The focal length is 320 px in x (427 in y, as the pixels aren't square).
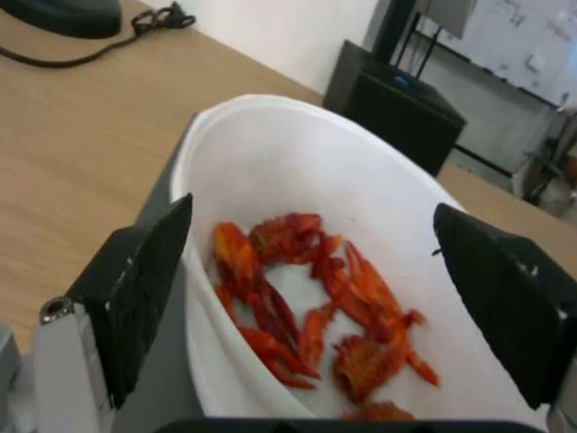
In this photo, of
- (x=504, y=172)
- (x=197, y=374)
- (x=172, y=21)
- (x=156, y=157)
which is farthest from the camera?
(x=504, y=172)

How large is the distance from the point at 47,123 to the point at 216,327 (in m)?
0.280

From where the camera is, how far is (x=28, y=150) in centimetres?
25.9

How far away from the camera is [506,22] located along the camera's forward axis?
7.707 ft

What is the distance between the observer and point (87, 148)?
28.7 cm

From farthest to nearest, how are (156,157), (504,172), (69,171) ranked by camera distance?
(504,172) → (156,157) → (69,171)

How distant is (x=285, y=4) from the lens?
564mm

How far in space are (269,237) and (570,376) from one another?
0.605ft

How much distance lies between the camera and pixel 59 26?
38.4cm

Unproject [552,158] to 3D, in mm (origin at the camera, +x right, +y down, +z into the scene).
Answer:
(1553, -257, 1822)

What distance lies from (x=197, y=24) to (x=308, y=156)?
42.1 centimetres

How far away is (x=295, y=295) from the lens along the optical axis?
0.790ft

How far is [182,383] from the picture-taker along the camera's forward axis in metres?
0.192

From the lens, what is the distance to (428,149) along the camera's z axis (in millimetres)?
520

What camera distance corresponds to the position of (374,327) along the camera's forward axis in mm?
240

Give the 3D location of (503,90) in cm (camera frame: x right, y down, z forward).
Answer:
(189.8, -83.1, 273.7)

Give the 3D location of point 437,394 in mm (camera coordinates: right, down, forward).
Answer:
(104, 93, 217)

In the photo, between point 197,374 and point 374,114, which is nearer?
point 197,374

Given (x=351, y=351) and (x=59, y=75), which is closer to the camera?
(x=351, y=351)

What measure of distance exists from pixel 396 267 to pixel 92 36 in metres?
0.437

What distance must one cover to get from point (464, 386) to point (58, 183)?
1.058ft

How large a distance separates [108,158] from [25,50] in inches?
6.49
